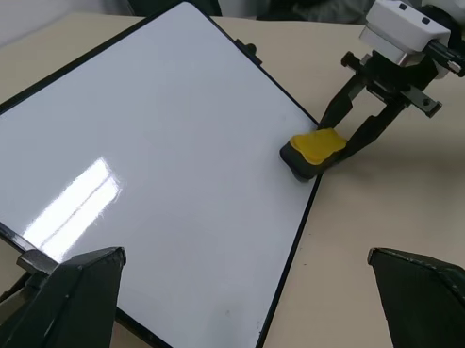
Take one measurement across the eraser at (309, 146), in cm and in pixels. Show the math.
True span: about 3.6 cm
Opposite edges: (298, 135), (328, 165)
Apparent span = sqrt((328 - 298)^2 + (165 - 135)^2) = 42 px
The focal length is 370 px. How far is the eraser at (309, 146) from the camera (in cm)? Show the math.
Distance = focal length * true span / apparent span = 370 * 3.6 / 42 = 31.7 cm
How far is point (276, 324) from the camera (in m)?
0.24
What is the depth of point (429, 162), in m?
0.34
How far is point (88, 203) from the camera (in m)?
0.20
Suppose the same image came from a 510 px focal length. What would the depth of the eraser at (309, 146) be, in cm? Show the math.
Distance = focal length * true span / apparent span = 510 * 3.6 / 42 = 43.7 cm
